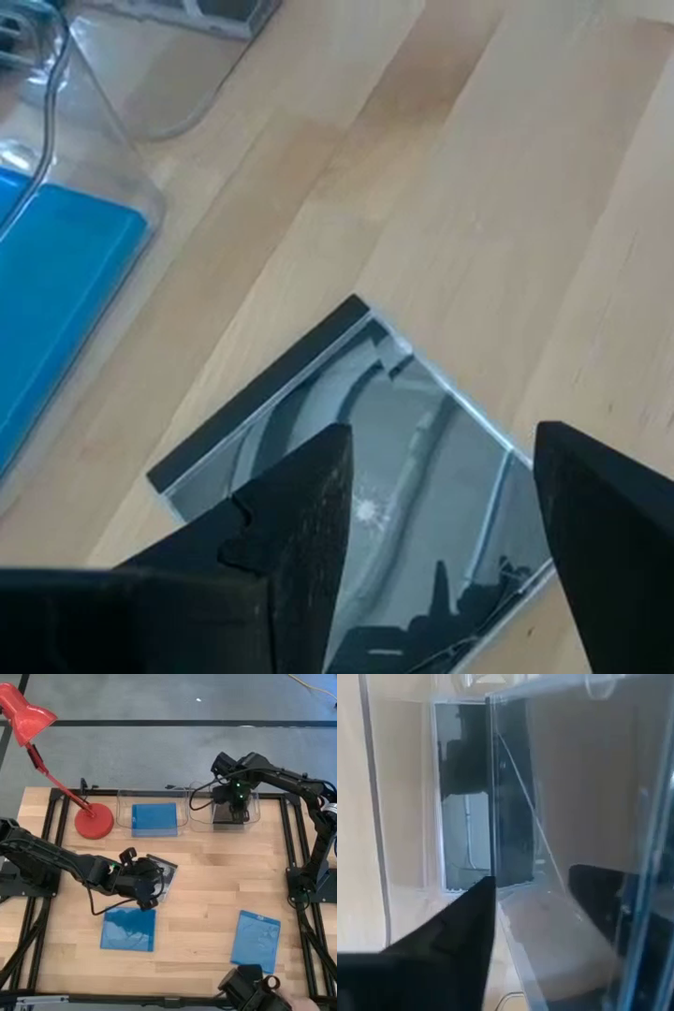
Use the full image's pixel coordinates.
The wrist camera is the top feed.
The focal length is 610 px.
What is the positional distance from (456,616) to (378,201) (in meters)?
0.197

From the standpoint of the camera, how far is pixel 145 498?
27.3cm

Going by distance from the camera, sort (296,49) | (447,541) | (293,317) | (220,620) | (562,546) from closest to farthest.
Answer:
(220,620) < (562,546) < (447,541) < (293,317) < (296,49)

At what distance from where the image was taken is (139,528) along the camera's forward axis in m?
0.268

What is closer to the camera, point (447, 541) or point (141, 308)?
point (447, 541)

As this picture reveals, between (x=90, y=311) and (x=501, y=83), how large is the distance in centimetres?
24.8

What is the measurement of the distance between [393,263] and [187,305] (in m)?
0.105

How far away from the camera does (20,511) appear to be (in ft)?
0.925

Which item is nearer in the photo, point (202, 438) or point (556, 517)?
point (556, 517)

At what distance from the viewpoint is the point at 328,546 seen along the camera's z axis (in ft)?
0.274

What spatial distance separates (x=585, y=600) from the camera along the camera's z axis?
0.268ft

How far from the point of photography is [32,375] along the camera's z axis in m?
0.297

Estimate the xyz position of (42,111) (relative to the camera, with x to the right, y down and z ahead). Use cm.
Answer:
(-18.3, -14.1, 38.7)

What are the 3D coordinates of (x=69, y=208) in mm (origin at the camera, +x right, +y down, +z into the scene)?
(-143, -69, 334)

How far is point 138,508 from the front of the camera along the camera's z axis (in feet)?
0.890

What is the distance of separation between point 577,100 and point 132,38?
11.09 inches

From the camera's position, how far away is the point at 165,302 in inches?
12.31
